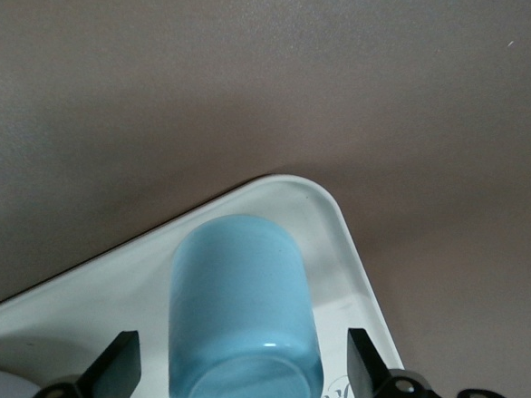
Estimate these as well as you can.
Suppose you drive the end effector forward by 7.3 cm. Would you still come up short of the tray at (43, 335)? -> No.
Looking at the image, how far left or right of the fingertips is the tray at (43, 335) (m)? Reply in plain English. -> For the fingers to line up with the tray at (43, 335), the hand should shift 0.118 m to the left.
